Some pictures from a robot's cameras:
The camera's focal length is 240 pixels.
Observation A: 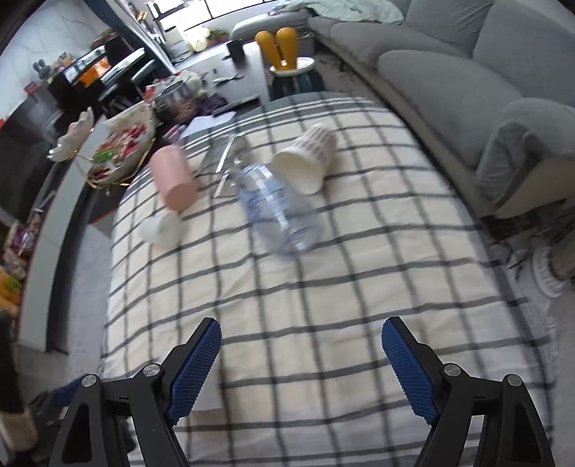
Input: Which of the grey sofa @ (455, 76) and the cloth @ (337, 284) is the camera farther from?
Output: Farther: the grey sofa
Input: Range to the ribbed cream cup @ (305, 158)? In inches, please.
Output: Depth: 11.1 in.
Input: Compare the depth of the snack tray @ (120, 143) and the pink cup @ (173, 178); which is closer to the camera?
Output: The pink cup is closer to the camera.
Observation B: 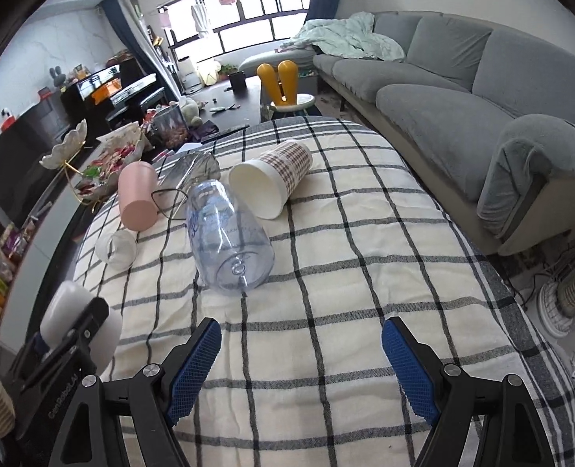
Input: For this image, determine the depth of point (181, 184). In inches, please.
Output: 11.0 in or so.
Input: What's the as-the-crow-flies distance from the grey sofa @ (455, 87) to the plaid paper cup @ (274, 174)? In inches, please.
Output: approx 51.8 in
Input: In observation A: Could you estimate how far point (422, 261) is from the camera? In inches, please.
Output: Around 9.9 in.
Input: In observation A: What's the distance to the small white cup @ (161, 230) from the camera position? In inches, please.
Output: Approximately 12.3 in.
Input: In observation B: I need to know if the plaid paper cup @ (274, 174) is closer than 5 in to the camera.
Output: nope
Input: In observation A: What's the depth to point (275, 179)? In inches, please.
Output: Somewhere near 11.0 in.
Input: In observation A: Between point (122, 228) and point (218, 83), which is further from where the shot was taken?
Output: Point (218, 83) is further.
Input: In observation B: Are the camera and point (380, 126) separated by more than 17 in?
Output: yep
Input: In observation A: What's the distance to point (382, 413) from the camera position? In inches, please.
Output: About 7.1 in from the camera.
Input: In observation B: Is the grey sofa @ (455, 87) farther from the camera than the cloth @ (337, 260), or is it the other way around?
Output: The more distant is the grey sofa.
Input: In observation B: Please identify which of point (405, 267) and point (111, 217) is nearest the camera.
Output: That would be point (405, 267).
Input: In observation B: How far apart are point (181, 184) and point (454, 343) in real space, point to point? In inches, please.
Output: Estimated: 13.1 in.
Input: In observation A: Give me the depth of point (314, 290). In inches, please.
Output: Somewhere near 10.5 in.
